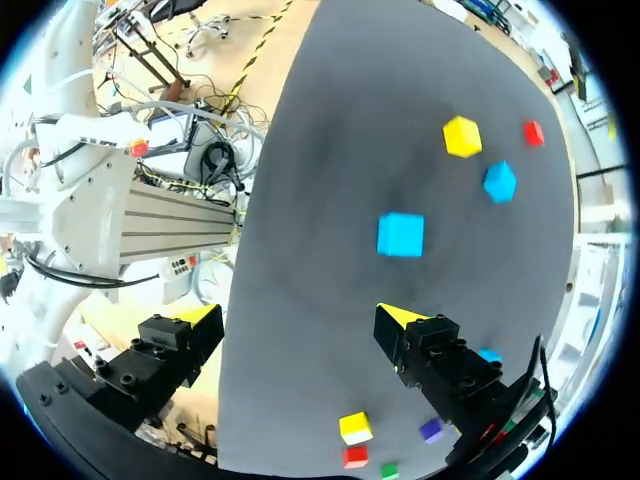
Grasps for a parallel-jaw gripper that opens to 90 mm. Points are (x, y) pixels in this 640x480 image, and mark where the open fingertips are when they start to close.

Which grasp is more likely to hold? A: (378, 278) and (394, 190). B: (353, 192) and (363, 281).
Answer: A

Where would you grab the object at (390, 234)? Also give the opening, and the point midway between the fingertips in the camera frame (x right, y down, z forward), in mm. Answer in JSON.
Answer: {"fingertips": [[352, 227], [433, 235]], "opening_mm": 76, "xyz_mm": [75, -1, 166]}

